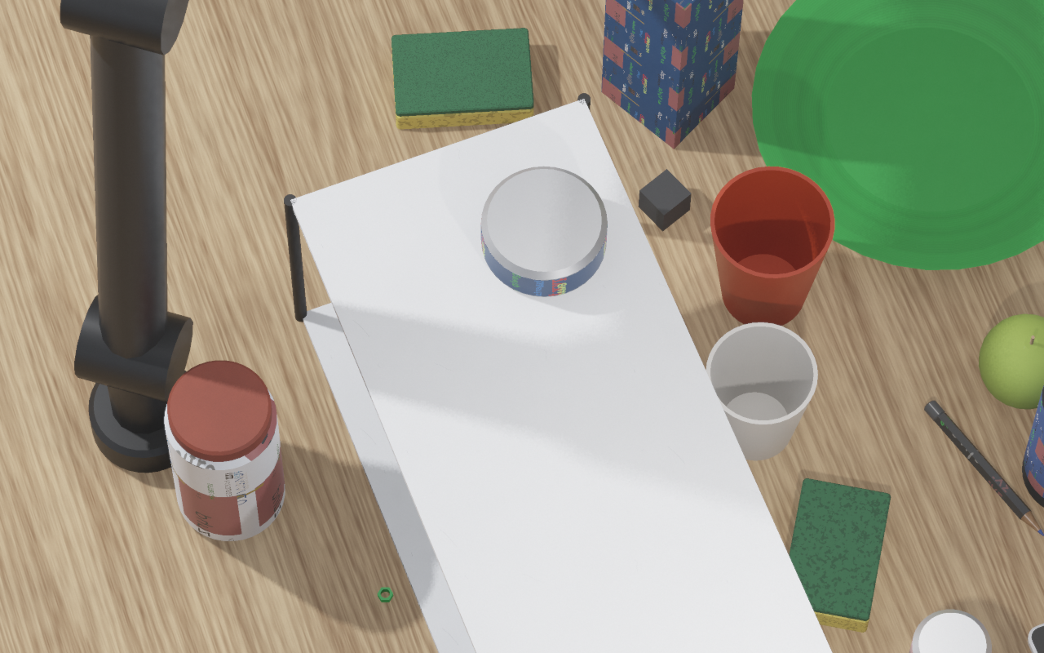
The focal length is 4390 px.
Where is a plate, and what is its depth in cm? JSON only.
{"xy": [912, 123], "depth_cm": 322.3}
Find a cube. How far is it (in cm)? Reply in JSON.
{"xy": [665, 200], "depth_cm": 317.0}
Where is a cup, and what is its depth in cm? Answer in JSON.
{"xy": [763, 384], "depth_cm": 312.1}
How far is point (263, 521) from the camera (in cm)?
306.8
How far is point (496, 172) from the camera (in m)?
2.999
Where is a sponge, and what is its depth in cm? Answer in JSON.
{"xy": [462, 78], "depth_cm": 321.0}
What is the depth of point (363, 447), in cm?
311.0
